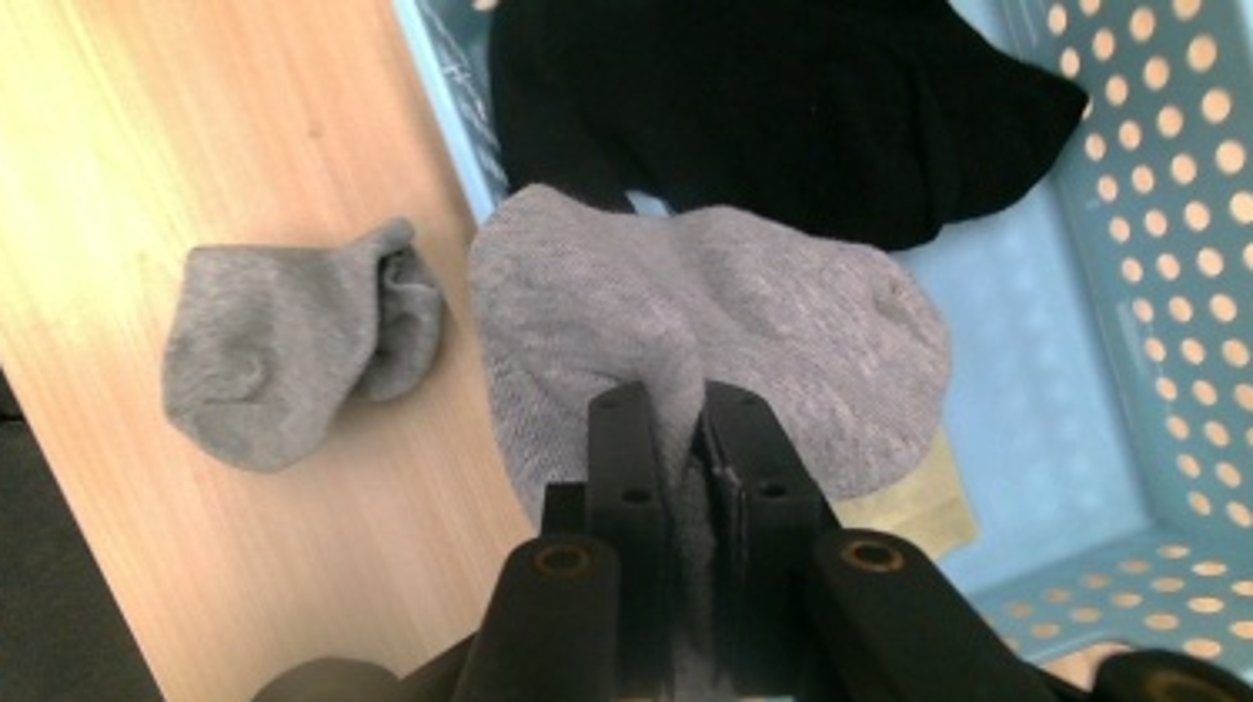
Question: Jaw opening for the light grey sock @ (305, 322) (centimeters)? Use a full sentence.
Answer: Side to side, the width of the light grey sock @ (305, 322) is about 10 cm.

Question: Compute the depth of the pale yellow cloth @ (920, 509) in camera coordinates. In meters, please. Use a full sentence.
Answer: The pale yellow cloth @ (920, 509) has a depth from the camera of 0.28 m.

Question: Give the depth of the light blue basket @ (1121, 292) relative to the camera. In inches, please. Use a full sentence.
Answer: In this image, the depth of the light blue basket @ (1121, 292) is roughly 10 in.

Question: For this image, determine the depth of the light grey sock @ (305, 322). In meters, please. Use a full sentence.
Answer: Measured from the camera, the light grey sock @ (305, 322) is 0.25 m away.

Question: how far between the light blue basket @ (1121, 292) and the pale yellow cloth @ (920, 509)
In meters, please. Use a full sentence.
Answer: The estimated distance from the pale yellow cloth @ (920, 509) to the light blue basket @ (1121, 292) is 0.11 m.

